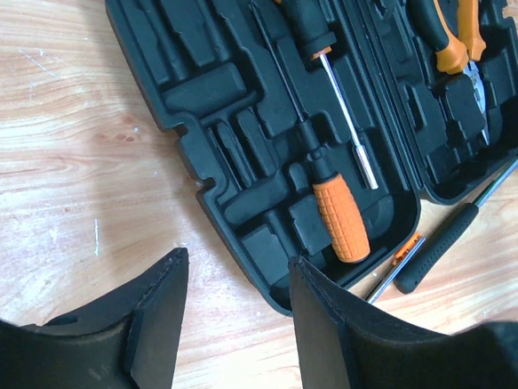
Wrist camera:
**Would turning the camera right swing it toward or away from the orange-handled screwdriver at (341,215)?**
toward

**If this photo were flipped top to bottom, which half would the black-handled screwdriver at (458,222) appear in, right or left?**
right

